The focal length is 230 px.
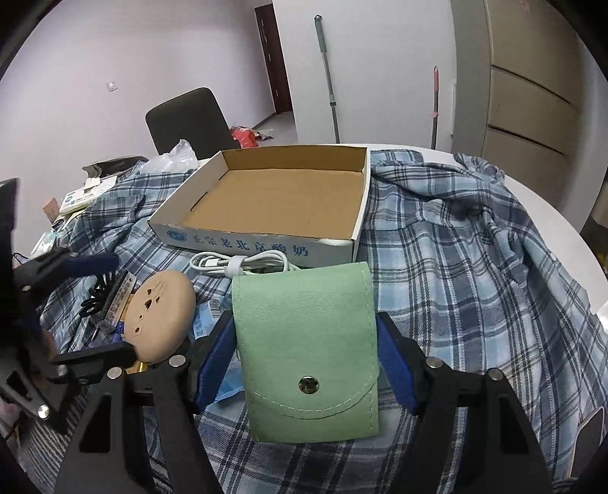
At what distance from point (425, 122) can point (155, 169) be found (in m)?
1.30

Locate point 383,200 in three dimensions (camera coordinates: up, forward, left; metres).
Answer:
(0.064, 0.265, -0.097)

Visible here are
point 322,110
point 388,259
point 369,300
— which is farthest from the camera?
point 322,110

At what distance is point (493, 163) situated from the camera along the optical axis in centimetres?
66.4

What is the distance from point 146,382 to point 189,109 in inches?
44.25

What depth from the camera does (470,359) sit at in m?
0.12

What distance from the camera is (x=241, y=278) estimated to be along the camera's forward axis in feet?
0.38

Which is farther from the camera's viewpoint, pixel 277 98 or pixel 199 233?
pixel 277 98

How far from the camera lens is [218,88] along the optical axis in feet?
6.99

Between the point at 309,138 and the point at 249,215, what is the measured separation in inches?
49.01

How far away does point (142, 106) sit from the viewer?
128.5 cm

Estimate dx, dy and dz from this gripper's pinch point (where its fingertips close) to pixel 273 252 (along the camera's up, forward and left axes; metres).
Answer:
(0.038, 0.066, 0.026)

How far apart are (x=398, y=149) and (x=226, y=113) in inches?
110.61

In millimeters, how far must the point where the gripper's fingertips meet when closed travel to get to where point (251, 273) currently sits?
85

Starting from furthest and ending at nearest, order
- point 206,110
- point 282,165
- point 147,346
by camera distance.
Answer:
point 206,110
point 282,165
point 147,346

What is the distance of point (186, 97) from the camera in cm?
77.1

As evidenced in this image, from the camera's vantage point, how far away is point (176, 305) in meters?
0.14

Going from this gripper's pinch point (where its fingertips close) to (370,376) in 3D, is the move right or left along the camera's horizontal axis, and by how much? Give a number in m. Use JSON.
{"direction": "right", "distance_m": 0.032}

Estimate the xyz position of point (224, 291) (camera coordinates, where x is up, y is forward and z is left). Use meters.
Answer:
(-0.034, 0.202, 0.071)

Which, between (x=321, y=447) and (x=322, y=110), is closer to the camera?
(x=321, y=447)

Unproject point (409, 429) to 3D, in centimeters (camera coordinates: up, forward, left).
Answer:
(-10.9, 10.3, -6.6)

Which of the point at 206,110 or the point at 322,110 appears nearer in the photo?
the point at 206,110

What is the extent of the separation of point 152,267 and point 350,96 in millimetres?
1277

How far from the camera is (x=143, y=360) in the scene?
0.416 ft

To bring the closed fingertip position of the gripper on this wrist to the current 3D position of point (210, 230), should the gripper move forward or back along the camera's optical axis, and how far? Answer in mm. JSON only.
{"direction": "forward", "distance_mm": 76}

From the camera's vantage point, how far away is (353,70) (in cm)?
93.3

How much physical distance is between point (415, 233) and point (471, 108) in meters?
1.02
